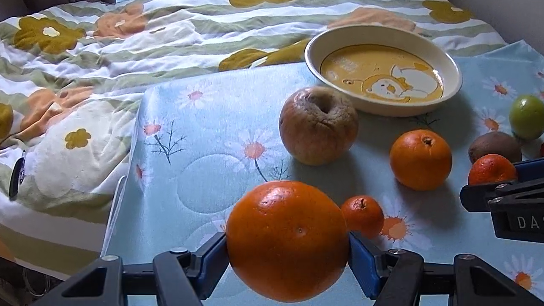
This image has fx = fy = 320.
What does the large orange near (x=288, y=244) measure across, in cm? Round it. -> Something like 5 cm.
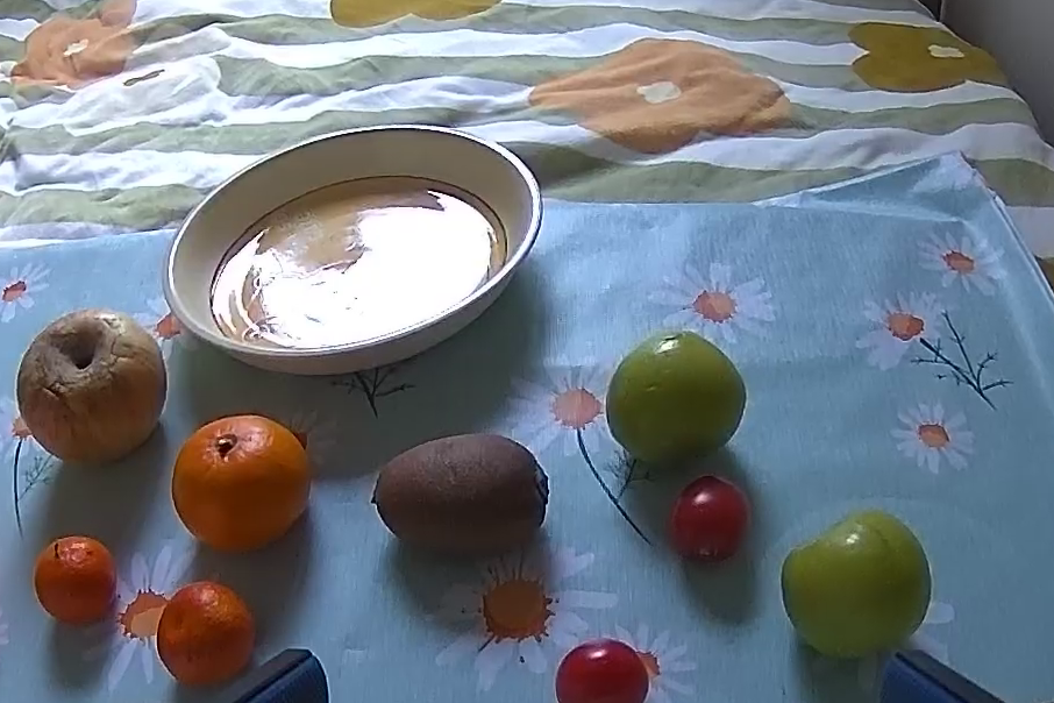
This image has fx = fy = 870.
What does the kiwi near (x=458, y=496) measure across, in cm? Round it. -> Something like 5 cm.
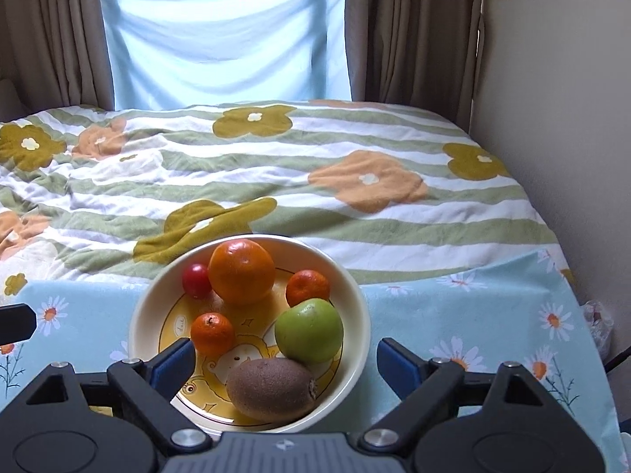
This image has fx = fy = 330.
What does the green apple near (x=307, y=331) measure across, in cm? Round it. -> Something like 5 cm.
